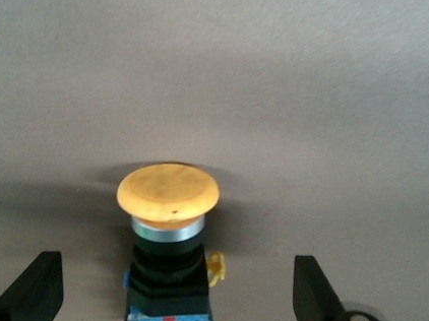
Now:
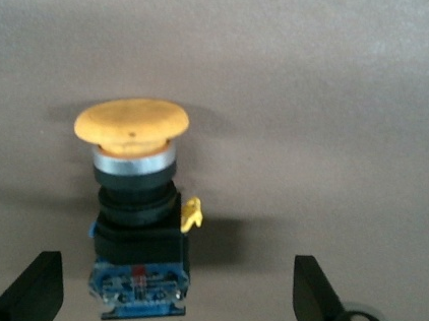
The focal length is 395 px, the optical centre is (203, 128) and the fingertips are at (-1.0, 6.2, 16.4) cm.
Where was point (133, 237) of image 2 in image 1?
[166, 293]
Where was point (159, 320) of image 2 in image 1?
out of view
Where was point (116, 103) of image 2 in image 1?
[150, 169]
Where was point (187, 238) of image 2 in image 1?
[212, 289]
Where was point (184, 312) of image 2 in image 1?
out of view
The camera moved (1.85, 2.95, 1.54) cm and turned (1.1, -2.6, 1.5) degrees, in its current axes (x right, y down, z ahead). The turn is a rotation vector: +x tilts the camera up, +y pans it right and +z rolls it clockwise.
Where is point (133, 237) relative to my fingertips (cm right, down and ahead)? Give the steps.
In image 1: (166, 293)
Lens distortion: small
Corrected for the turn = (166, 293) rotated by (-1.1, 2.6, -1.5) degrees = (188, 302)
Parallax in y = 302 - 237 = 65 px
Pixels from centre = 302 - 128 = 174 px
Depth = (focal length * move down - pixels from centre * move ahead) / parallax = (395 * 2.95 - 174 * 1.54) / 65 = (1165.25 - 267.96) / 65 = 897.29 / 65 = 13.8 cm
Right of the camera = (x - centre x) * depth / focal length = (133 - 203) * 13.8 / 395 = -2.4 cm
Down from the camera = (y - centre y) * depth / focal length = (237 - 128) * 13.8 / 395 = 3.8 cm
Offset = (right, down, depth) - fingertips = (-2.4, 3.8, 13.8) - (-1.0, 6.2, 16.4) = (-1.4, -2.4, -2.6) cm
Between the fingers? no
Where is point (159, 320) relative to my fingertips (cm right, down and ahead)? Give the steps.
In image 1: out of view, so can't triangulate
Estimated depth ~ 17.9 cm
Right of the camera = (x - centre x) * depth / focal length = (159 - 203) * 17.9 / 395 = -2.0 cm
Down from the camera = (y - centre y) * depth / focal length = (320 - 128) * 17.9 / 395 = 8.7 cm
Offset = (right, down, depth) - fingertips = (-2.0, 8.7, 17.9) - (-1.0, 6.2, 16.4) = (-1.0, 2.5, 1.5) cm
Between the fingers? no
